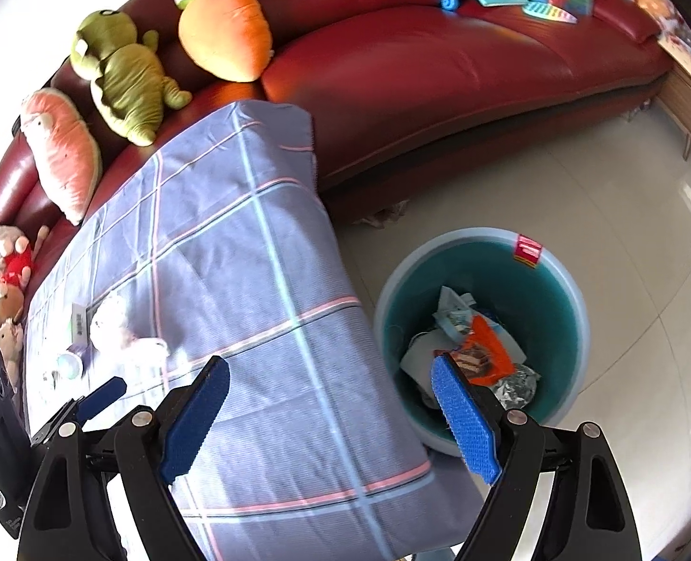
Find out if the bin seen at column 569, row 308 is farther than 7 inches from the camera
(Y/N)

Y

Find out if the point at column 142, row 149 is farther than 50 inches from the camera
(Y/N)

N

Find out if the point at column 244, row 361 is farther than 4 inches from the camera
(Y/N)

Y

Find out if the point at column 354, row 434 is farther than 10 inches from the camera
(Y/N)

N

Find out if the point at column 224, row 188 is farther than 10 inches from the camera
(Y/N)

Y

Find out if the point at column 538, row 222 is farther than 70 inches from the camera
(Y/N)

N

